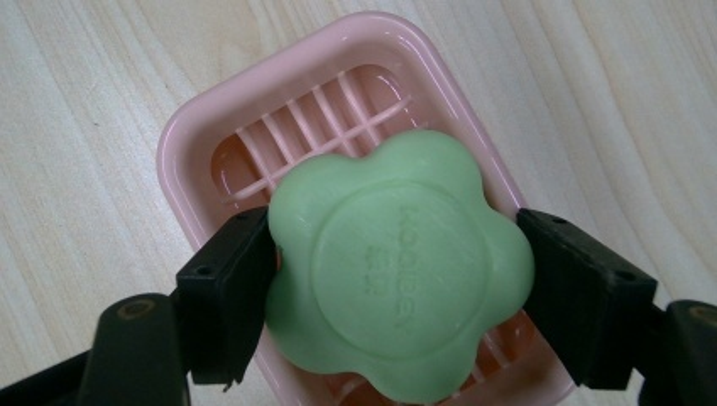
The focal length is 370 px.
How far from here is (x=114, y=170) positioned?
0.432 ft

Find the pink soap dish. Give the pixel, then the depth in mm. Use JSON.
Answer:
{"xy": [191, 137], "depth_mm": 100}

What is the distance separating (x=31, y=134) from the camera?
0.132 m

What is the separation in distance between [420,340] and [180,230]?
100mm

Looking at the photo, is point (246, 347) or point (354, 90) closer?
point (246, 347)

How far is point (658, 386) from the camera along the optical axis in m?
0.060

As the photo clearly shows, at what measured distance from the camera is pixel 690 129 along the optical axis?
13.3cm

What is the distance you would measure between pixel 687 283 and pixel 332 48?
0.148m

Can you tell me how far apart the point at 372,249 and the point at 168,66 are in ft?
0.372

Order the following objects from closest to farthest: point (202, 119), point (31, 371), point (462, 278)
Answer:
point (462, 278) → point (202, 119) → point (31, 371)

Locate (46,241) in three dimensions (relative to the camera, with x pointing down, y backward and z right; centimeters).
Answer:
(1.4, -13.1, -11.2)

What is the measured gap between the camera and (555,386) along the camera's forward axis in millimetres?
99

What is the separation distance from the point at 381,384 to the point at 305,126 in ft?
0.251

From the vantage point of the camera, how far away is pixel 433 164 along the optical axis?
0.069 metres

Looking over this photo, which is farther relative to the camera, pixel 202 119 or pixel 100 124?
pixel 100 124

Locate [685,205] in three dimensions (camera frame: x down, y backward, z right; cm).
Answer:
(0.1, -13.3, 11.9)

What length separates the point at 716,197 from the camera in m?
0.133

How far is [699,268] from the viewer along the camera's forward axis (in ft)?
0.433
